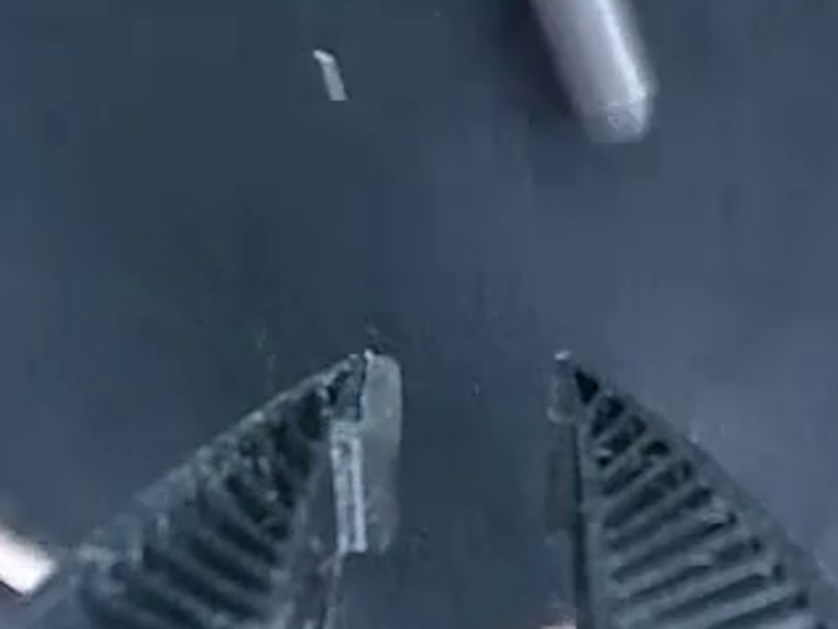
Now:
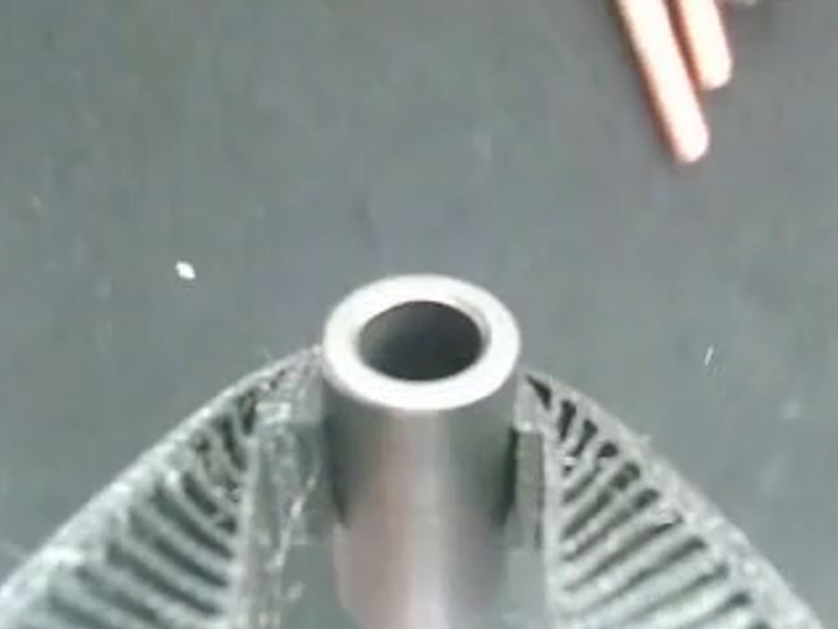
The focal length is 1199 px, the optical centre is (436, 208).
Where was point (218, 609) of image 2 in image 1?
on the gripper
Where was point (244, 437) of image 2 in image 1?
on the gripper
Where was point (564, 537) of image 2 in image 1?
on the gripper
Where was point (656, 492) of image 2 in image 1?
on the gripper
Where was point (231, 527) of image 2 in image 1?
on the gripper
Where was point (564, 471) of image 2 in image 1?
on the gripper
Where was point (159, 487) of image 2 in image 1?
on the gripper
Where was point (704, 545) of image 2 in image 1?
on the gripper
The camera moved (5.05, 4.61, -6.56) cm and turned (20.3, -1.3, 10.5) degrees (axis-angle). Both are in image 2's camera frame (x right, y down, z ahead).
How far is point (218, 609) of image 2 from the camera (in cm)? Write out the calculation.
Match in image 1: it moves with the camera, so can't triangulate
Depth by eye ≈ 9.3 cm
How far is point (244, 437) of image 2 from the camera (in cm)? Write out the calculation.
Match in image 1: it moves with the camera, so can't triangulate
Depth by eye ≈ 11.5 cm
